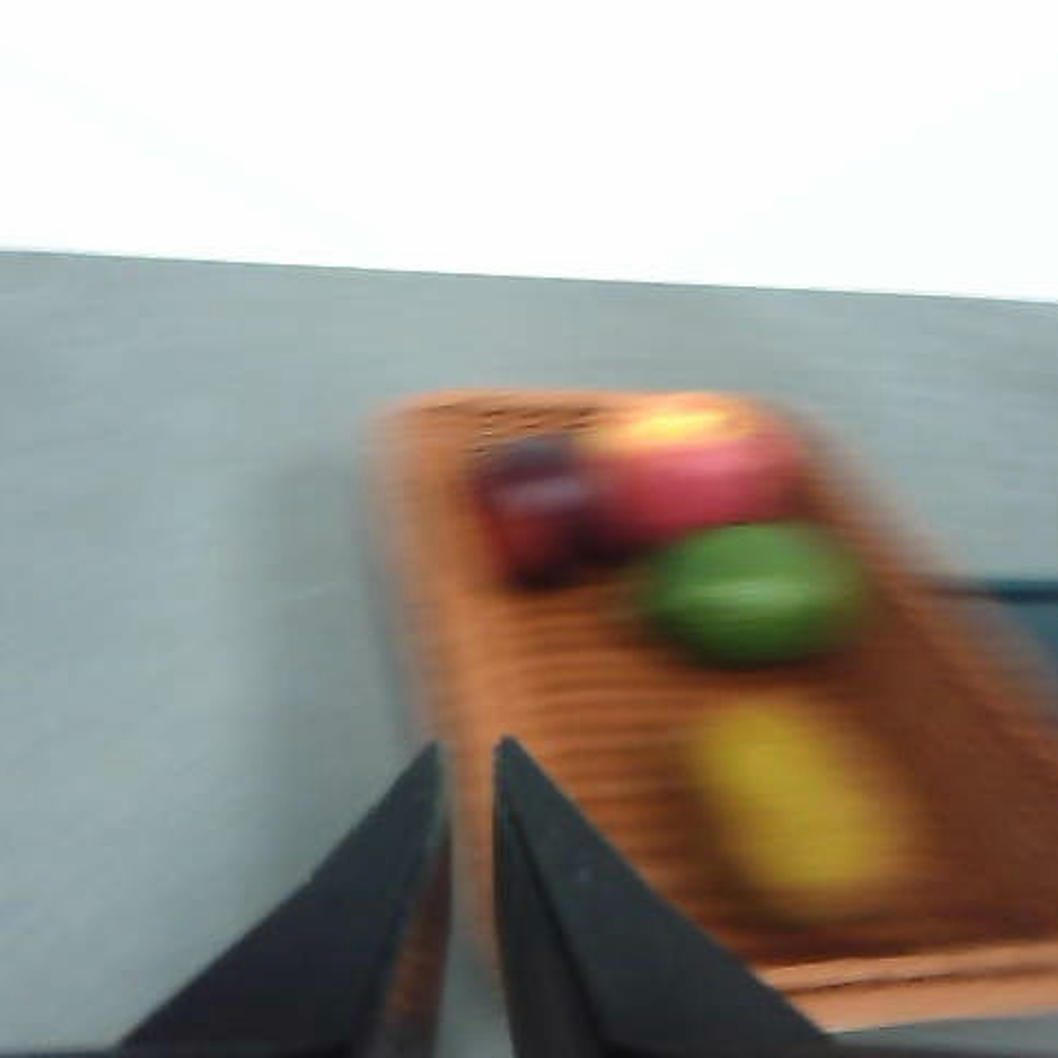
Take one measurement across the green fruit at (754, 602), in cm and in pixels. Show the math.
Physical size: about 5.3 cm
Edge pixels: (744, 524), (762, 662)
Apparent size = sqrt((762 - 744)^2 + (662 - 524)^2) = 139 px
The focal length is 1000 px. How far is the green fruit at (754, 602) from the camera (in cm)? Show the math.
Depth = focal length * physical size / apparent size = 1000 * 5.3 / 139 = 38.1 cm
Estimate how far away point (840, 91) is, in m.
0.687
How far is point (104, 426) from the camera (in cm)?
50.5
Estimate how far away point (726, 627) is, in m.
0.368
